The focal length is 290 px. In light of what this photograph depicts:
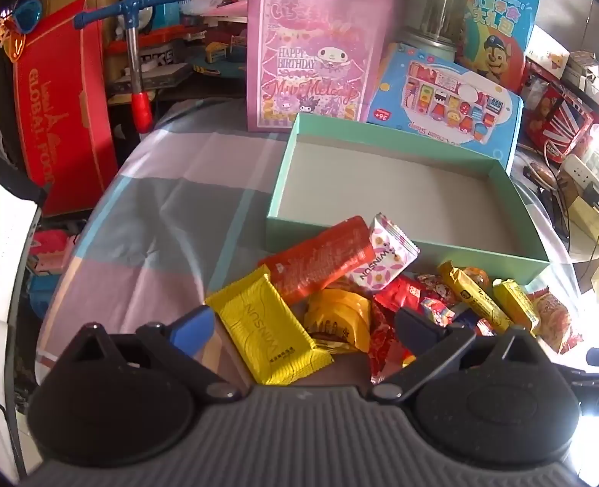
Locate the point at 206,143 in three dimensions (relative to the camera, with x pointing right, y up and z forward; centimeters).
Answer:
(-16.3, 17.3, 45.5)

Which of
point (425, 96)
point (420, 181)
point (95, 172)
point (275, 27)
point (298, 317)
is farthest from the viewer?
point (95, 172)

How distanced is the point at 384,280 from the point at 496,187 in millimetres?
346

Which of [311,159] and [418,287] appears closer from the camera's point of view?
[418,287]

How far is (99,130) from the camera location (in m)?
0.522

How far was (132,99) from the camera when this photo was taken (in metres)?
0.471

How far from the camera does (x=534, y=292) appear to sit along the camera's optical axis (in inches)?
12.41

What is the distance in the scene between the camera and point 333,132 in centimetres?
45.2

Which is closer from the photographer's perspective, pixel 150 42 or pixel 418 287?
pixel 418 287

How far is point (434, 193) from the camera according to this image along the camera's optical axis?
42.1 centimetres

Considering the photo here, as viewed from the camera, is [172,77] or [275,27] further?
[172,77]

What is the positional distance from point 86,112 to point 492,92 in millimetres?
944

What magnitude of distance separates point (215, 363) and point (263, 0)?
47.5 cm

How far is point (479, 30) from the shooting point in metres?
0.567

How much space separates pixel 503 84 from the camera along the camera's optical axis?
0.617m

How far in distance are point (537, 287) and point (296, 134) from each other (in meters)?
0.470

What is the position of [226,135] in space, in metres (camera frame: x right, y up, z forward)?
(-0.132, 0.194, 0.474)

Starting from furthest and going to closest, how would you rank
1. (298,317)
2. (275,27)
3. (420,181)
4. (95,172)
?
(95,172) → (420,181) → (275,27) → (298,317)

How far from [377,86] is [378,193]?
0.296m

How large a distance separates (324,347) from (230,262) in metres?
0.142

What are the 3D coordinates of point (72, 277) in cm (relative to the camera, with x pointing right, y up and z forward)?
(-29.0, -4.4, 27.5)

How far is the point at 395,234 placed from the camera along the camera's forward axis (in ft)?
0.890

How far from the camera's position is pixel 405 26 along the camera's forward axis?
626 millimetres
